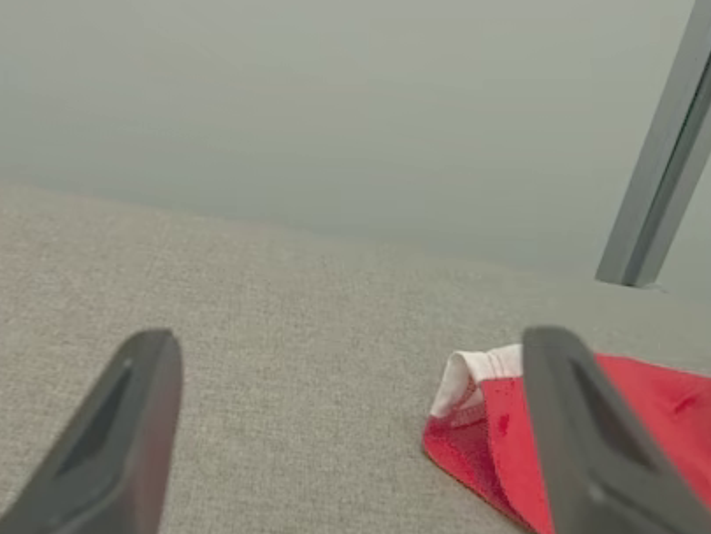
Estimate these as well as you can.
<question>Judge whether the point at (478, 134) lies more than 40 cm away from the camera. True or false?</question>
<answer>true</answer>
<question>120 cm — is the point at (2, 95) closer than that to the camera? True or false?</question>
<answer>true</answer>
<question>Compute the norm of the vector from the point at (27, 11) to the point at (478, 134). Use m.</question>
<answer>approx 0.389 m</answer>
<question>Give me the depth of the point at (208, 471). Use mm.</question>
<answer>I'd estimate 280 mm.</answer>
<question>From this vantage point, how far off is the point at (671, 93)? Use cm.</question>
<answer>Maybe 75.6 cm.</answer>
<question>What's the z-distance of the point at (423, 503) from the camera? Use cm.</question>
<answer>That's 28.3 cm.</answer>
